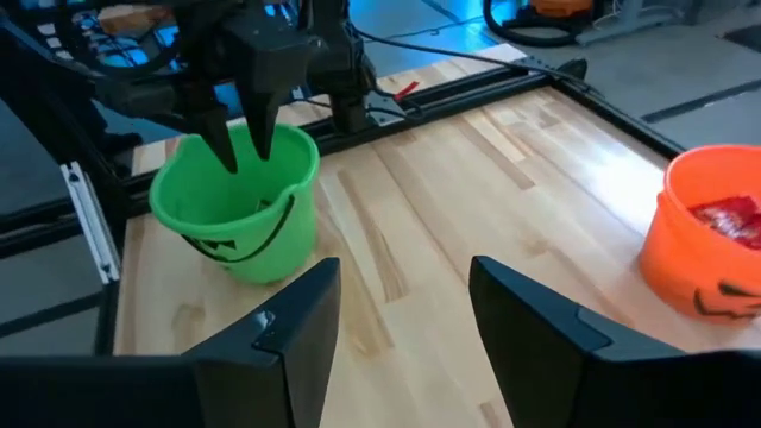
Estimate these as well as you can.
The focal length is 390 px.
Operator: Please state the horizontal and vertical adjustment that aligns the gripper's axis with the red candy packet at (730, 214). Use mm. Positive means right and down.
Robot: (325, 75)
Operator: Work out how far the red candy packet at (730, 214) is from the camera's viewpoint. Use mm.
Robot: 367
